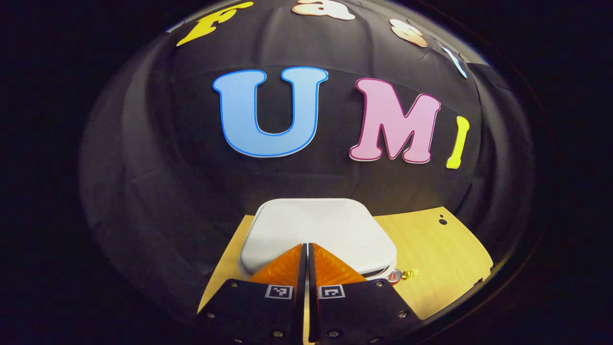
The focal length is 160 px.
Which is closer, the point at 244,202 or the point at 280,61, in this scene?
the point at 280,61

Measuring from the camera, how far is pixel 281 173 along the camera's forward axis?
1.636ft

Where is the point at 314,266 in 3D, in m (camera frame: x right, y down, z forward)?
(0.006, 0.076, 0.095)

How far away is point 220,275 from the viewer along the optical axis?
31.8cm

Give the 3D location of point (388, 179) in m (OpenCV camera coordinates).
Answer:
(0.314, 0.015, 0.527)

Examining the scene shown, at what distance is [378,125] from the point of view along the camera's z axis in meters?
0.41

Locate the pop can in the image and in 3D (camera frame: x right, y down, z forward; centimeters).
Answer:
(394, 275), at (21.9, 28.1, 25.4)

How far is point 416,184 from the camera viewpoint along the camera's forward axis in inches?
21.32

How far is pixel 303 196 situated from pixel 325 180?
10.8 cm

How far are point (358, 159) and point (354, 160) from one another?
1.7 centimetres

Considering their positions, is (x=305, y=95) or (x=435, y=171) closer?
(x=305, y=95)

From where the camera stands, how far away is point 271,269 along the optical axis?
0.09m

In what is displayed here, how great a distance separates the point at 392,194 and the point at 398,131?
30.6 centimetres

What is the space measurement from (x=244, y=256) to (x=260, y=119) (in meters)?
0.39

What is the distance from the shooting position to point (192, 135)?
39.8 centimetres

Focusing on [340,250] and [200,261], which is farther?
[200,261]

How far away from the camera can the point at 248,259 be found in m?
0.14

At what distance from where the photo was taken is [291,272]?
0.09m
